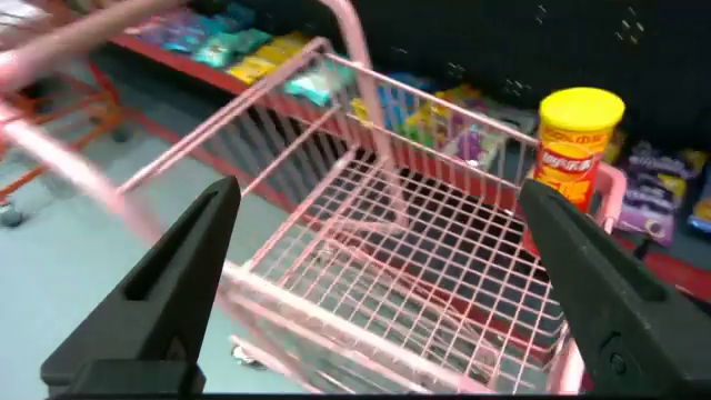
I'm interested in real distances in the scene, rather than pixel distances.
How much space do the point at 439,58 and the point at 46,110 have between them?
188.7cm

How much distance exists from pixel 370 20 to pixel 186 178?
0.956 meters

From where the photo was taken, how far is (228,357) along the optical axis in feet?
3.213

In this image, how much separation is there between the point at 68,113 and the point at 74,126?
0.343 ft

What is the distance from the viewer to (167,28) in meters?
1.112

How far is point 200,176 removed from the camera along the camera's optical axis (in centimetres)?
144.2

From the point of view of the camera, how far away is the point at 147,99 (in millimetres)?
1584

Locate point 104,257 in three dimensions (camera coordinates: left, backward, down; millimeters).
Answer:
(861, -1232, 187)

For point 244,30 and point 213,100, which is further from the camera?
point 213,100

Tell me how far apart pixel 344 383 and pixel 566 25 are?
3.019 feet

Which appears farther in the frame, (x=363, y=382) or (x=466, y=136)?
(x=363, y=382)

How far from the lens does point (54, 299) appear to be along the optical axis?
1.158 meters

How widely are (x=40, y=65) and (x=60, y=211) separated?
4.308 feet

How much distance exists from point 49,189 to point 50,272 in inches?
16.17

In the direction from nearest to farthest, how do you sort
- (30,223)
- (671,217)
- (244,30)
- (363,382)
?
(671,217)
(363,382)
(244,30)
(30,223)

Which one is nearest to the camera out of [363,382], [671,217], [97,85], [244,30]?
[671,217]

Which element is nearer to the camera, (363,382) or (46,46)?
(46,46)

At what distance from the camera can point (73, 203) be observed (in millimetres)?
1381

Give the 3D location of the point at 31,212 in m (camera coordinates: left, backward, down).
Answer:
(1.242, -1.374, 0.040)

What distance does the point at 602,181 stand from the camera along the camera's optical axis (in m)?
0.408

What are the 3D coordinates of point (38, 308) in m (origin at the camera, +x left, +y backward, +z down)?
(1.014, -1.146, 0.338)

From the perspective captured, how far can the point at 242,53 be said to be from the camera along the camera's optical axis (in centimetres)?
101.4

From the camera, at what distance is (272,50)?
1012 mm
